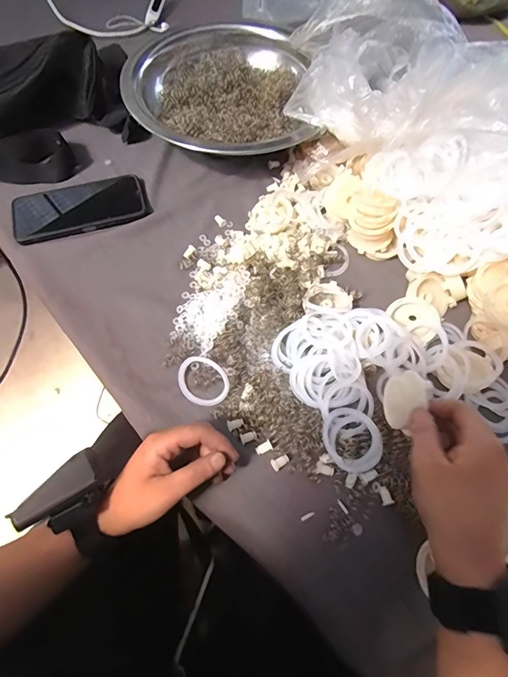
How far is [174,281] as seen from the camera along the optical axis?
1.498 feet

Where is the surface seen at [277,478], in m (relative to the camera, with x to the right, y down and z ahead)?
(0.021, 0.129, 0.350)

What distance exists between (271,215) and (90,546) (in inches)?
15.81

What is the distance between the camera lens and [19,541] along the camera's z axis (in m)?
0.324

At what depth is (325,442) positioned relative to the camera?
1.147 ft

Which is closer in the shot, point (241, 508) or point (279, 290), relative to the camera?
point (241, 508)

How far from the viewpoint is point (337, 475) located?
1.144ft

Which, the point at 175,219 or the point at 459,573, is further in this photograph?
the point at 175,219

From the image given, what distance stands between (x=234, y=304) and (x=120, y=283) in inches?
5.59

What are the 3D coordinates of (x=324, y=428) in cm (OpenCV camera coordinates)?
(6.6, 8.4, 35.4)

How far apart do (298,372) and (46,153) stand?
0.462 m

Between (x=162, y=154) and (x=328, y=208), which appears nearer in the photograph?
(x=328, y=208)

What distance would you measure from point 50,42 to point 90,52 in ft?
0.171

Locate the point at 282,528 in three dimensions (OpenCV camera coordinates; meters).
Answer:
(0.026, 0.169, 0.337)

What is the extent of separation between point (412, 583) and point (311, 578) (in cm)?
8.2

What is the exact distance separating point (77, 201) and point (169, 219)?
124 mm

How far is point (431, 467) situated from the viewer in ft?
0.842

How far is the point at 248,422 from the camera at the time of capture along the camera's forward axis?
1.232 feet

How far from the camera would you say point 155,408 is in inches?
15.27

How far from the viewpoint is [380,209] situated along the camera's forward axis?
1.417 feet

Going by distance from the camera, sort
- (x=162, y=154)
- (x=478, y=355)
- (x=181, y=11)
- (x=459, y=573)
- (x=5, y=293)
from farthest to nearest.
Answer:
1. (x=5, y=293)
2. (x=181, y=11)
3. (x=162, y=154)
4. (x=478, y=355)
5. (x=459, y=573)

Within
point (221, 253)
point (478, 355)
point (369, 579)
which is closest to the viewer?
point (369, 579)

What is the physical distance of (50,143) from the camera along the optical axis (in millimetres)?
511
